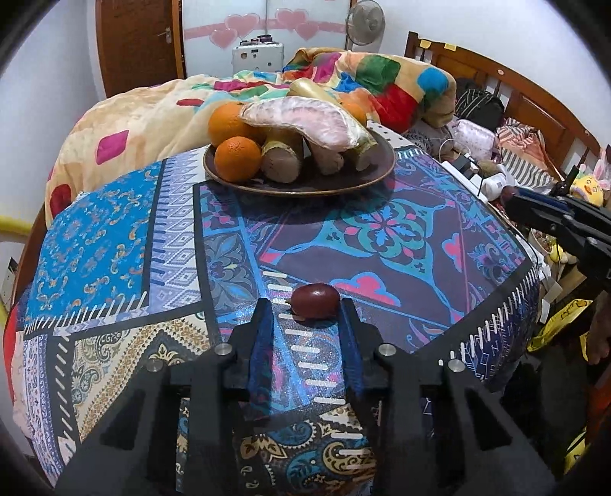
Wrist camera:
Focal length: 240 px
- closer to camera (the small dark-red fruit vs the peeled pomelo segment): The small dark-red fruit.
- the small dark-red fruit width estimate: 1.0 in.
